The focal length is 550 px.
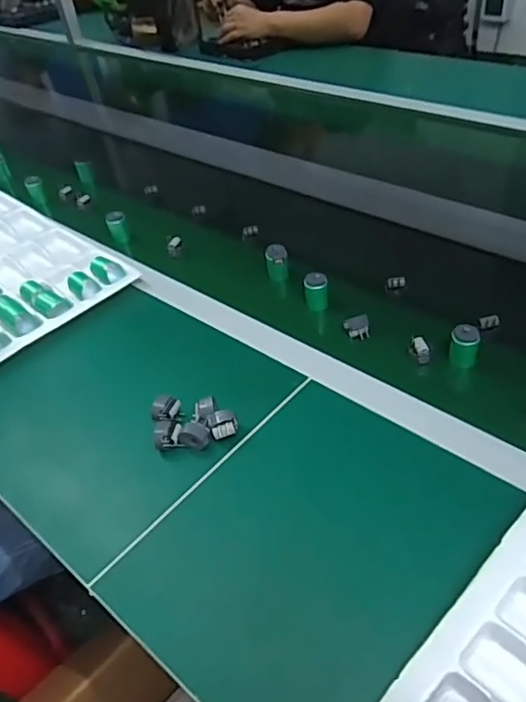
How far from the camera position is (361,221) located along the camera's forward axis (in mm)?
975

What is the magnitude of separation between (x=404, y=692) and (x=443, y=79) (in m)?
1.478

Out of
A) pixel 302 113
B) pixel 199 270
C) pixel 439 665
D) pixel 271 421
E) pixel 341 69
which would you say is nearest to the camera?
pixel 439 665

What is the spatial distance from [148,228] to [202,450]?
46.8cm

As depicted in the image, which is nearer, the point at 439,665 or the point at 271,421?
the point at 439,665

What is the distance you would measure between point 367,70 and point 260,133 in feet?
1.347

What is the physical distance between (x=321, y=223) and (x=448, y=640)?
819mm

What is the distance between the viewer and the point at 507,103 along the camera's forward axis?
1354mm

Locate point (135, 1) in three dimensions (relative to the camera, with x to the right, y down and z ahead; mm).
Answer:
(-384, -1063, 1773)

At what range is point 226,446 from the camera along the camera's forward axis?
1.789 ft

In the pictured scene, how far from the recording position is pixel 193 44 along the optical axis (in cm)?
162.9

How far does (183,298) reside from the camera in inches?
29.01

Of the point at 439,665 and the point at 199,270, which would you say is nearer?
the point at 439,665

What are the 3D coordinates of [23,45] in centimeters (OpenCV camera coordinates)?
(-92.1, -117.6, 226.3)

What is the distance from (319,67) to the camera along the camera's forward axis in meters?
1.530

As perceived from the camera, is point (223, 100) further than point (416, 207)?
Yes

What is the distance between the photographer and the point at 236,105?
178.4cm

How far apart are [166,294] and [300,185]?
0.441m

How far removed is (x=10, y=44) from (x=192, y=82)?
38.68 inches

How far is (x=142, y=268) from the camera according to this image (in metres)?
0.770

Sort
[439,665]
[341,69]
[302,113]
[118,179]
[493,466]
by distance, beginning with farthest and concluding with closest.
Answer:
[118,179], [302,113], [341,69], [493,466], [439,665]

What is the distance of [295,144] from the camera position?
176.0 centimetres

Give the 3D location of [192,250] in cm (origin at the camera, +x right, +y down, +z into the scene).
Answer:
(-10.6, -14.9, 84.6)
